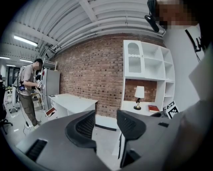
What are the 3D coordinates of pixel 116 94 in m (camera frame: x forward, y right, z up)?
(1.045, 0.207, -0.185)

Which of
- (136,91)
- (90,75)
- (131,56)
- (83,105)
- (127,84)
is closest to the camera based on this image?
(131,56)

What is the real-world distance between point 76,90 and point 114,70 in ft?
3.74

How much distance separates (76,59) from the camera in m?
1.33

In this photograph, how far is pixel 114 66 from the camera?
41.25 inches

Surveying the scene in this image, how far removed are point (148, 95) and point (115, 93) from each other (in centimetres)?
73.9

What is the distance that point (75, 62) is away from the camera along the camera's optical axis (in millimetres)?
1341

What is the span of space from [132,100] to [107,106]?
565 millimetres

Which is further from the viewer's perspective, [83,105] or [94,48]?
[94,48]

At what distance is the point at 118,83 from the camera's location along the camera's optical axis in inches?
40.62

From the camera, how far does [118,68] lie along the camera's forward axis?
3.358ft

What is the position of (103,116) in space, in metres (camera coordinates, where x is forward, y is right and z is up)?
(1.114, -0.077, -0.766)

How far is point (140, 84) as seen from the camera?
916mm

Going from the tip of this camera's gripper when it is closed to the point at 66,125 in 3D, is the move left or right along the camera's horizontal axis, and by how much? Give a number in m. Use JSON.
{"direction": "left", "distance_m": 0.053}

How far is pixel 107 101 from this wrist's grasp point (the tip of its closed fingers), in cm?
103.1

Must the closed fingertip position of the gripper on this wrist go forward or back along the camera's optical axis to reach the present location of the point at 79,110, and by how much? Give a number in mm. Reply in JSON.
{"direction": "forward", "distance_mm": 519}

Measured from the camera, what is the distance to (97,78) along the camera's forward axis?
45.19 inches

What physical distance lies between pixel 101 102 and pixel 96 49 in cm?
135.0

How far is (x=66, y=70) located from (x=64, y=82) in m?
0.42

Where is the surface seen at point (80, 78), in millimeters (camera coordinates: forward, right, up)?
(1279, -711, 198)

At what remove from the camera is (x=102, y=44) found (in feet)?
3.65

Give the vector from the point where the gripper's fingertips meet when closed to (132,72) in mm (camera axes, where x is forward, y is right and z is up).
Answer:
(547, 356, 231)

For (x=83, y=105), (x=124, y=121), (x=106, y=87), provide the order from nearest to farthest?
(x=124, y=121)
(x=83, y=105)
(x=106, y=87)

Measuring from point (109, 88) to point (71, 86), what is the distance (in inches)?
45.98

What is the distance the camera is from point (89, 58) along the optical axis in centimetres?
120.4

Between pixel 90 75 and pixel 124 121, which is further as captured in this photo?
pixel 90 75

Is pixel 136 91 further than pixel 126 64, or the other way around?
pixel 136 91
